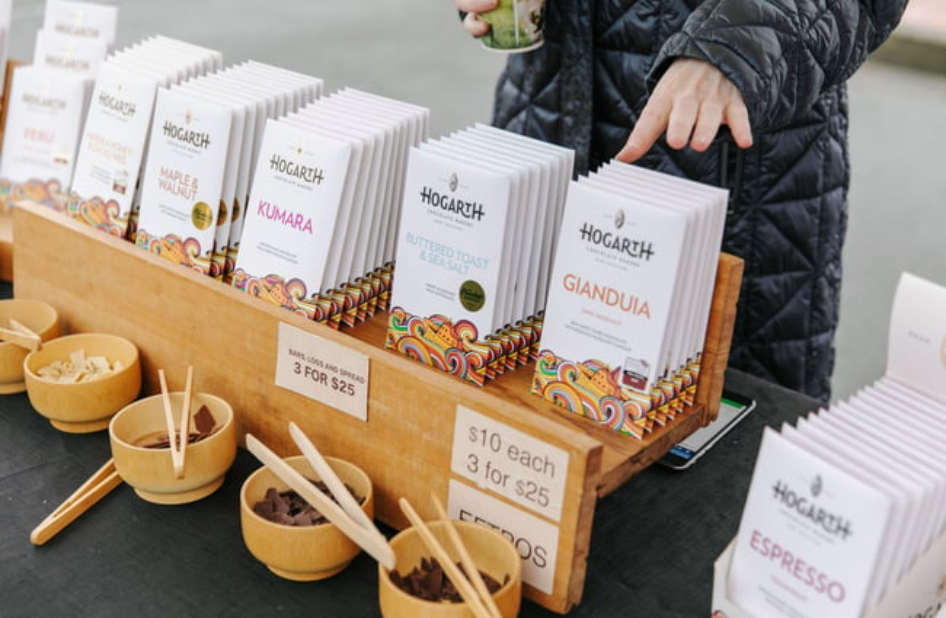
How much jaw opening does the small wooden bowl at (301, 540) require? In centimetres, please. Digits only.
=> 9.5
